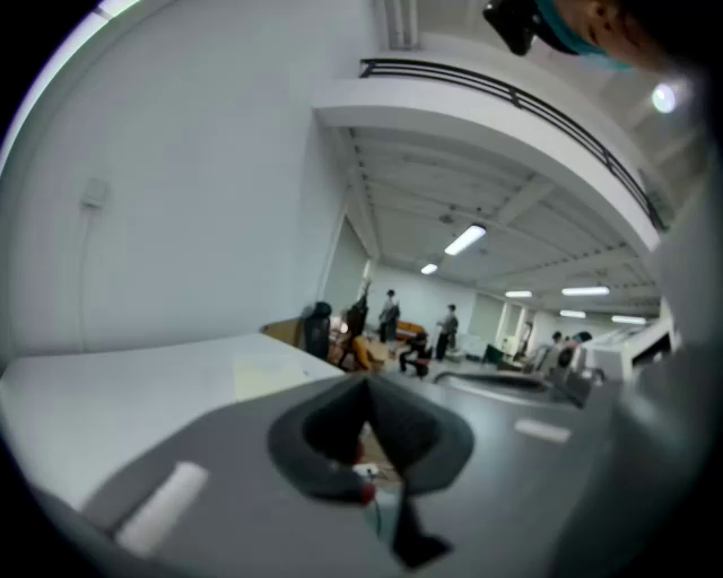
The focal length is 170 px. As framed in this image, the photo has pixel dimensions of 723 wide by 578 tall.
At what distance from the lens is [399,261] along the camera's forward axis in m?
5.215

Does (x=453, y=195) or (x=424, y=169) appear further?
(x=453, y=195)

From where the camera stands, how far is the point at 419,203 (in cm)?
223.0

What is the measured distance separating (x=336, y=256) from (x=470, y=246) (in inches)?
103.52

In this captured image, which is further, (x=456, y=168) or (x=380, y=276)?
(x=380, y=276)

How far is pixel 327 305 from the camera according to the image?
1.893m

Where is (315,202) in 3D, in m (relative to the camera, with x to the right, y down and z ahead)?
(-0.424, -0.777, 1.404)

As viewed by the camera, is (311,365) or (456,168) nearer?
(311,365)

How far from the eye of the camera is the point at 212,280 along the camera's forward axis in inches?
26.51

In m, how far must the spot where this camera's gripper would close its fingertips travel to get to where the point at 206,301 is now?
0.942

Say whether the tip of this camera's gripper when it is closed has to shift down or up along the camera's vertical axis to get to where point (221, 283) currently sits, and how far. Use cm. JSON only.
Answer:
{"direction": "up", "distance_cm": 7.9}

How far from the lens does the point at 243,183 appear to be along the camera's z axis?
679mm

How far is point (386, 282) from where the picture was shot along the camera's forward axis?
530.7 cm

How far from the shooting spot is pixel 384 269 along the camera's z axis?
532.1 cm

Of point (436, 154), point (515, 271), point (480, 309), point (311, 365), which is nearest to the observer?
point (311, 365)

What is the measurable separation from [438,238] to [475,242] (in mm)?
720

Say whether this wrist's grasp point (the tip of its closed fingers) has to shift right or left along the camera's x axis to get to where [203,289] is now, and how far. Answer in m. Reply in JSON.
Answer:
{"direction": "left", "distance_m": 0.759}

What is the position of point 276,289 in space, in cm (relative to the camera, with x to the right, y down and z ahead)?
(-65.8, 0.5, 120.8)

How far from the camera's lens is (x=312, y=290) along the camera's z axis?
1.820m

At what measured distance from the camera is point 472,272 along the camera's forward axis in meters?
4.580

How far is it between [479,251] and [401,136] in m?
2.839

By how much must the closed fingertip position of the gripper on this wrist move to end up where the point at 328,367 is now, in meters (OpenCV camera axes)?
(-0.170, 0.313, 0.632)

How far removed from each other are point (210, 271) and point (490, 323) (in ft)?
22.273

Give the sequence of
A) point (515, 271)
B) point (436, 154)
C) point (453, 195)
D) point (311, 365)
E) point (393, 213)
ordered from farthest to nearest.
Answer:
1. point (515, 271)
2. point (393, 213)
3. point (453, 195)
4. point (436, 154)
5. point (311, 365)

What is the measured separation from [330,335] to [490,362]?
18.472 ft

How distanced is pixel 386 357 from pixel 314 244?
2.048 m

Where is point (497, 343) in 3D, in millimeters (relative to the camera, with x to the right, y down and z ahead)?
(4755, 1946, 4947)
